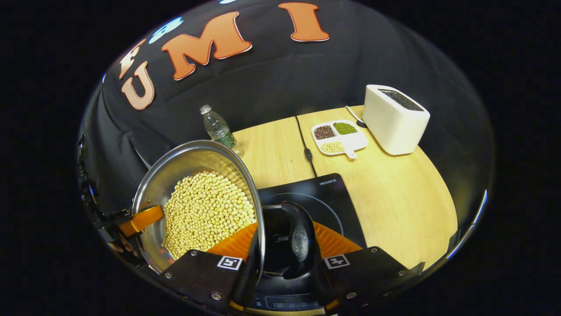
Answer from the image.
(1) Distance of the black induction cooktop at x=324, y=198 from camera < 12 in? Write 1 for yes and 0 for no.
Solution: 1
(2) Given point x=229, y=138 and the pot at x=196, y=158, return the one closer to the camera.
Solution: the pot at x=196, y=158
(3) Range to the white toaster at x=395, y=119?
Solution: 8.7 in
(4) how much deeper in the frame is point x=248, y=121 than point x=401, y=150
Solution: 13.0 in
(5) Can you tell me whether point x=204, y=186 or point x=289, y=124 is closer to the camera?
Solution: point x=204, y=186
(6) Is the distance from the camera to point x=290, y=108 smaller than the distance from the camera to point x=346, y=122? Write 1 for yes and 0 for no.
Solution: 0
